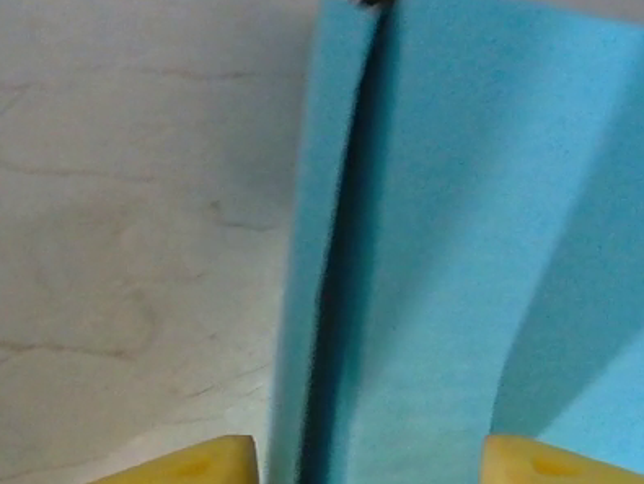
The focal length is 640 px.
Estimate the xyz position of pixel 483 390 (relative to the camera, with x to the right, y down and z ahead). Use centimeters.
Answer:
(2.9, 2.6, 11.2)

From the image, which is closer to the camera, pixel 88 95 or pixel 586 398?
pixel 88 95

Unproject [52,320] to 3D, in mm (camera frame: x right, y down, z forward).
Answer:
(-37, 11, 91)

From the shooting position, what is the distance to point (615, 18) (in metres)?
0.133

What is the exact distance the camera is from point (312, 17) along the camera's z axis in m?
0.099

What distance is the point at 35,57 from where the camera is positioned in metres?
0.082

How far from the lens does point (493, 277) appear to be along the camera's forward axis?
0.359 feet

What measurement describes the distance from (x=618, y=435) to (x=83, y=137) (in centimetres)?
11.0

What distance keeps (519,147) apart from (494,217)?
0.013 metres

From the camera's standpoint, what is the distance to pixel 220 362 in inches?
4.18

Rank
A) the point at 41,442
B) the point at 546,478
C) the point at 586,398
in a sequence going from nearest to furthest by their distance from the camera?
the point at 546,478 < the point at 41,442 < the point at 586,398

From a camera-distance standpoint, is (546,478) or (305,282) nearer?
(546,478)

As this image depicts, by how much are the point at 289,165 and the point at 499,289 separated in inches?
1.66

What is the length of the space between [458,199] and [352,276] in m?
0.022

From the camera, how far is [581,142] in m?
0.111

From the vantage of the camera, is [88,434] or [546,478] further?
[88,434]

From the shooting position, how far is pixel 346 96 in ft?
0.338

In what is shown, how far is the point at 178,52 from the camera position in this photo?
3.55 inches

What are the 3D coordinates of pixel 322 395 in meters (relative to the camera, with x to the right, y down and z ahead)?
(0.000, 0.026, 0.108)

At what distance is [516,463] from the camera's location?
78 millimetres

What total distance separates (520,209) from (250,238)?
46mm

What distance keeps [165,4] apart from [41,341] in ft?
0.162

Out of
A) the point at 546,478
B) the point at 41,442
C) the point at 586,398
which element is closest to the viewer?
the point at 546,478
